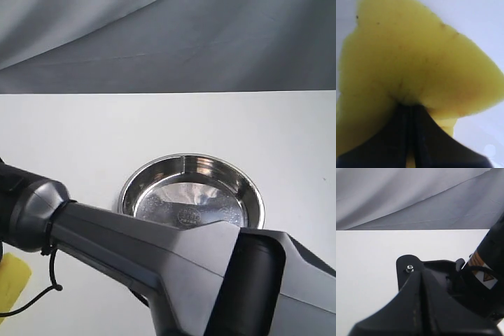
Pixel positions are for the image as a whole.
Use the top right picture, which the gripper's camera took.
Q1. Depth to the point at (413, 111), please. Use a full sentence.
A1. The z-distance from the camera to the point at (413, 111) is 10.5 cm.

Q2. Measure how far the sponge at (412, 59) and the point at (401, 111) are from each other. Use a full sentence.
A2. As the crow flies, the sponge at (412, 59) to the point at (401, 111) is 4.4 cm.

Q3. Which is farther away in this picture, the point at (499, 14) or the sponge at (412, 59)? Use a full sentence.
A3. In terms of distance to the camera, between the point at (499, 14) and the sponge at (412, 59) the larger belongs to the point at (499, 14).

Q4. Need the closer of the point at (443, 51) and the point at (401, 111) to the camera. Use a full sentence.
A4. Measured from the camera, the closer of the point at (443, 51) and the point at (401, 111) is the point at (401, 111).

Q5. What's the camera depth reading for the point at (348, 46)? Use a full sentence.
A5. Relative to the camera, the point at (348, 46) sits at a depth of 12.4 cm.

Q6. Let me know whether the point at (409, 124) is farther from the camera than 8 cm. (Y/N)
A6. Y.

